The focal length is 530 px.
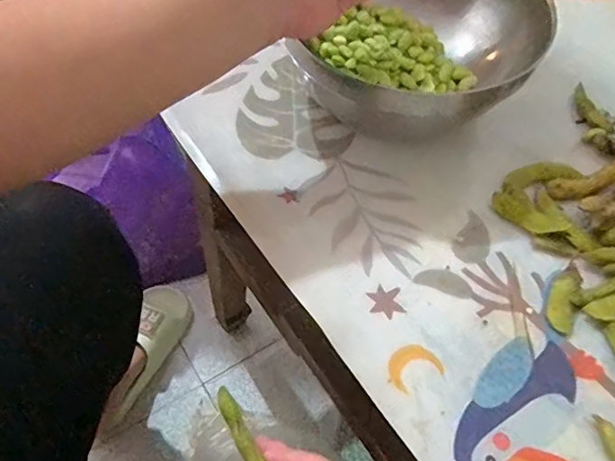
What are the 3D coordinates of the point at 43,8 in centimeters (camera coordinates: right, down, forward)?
(-13.2, -11.1, 25.1)

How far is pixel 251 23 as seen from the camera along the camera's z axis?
290mm

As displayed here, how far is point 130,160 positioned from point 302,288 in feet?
1.533

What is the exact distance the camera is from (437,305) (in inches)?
13.24

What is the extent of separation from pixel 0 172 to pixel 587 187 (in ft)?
1.200

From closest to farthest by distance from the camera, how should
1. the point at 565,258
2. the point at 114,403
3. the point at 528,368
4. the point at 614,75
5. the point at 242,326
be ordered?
the point at 528,368
the point at 565,258
the point at 614,75
the point at 114,403
the point at 242,326

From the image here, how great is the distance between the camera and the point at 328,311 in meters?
0.327

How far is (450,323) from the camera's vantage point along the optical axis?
1.084 feet

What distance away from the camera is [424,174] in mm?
393

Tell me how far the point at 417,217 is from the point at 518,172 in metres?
0.080

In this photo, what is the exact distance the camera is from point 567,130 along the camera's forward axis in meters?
0.426

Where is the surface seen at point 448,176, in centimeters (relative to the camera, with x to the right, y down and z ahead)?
(9.7, -3.8, 39.4)

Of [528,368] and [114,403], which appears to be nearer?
[528,368]

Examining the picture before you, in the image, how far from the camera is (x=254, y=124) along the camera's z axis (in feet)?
1.323

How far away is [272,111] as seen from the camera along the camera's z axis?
412 mm

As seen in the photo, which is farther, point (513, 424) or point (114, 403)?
point (114, 403)

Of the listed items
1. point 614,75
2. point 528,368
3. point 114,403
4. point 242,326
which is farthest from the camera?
point 242,326

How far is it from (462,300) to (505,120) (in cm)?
16.4

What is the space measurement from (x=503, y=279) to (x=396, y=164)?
0.107m

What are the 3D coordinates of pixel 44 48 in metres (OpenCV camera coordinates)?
(-0.132, -0.092, 0.252)

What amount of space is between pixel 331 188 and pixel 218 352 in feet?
1.757

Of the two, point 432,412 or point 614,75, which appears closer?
point 432,412

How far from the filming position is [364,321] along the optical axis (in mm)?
327
